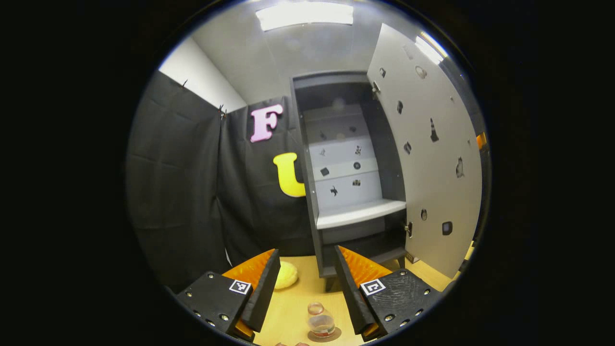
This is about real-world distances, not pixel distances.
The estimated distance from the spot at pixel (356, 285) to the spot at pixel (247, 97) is 354 centimeters.
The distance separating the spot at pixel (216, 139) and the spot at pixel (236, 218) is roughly 84 centimeters.
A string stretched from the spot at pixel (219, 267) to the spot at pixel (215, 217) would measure 45 centimeters.
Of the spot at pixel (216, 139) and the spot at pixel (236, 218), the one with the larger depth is the spot at pixel (216, 139).
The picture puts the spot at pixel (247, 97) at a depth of 272 centimeters.
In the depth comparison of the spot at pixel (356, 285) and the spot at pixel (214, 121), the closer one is the spot at pixel (356, 285).
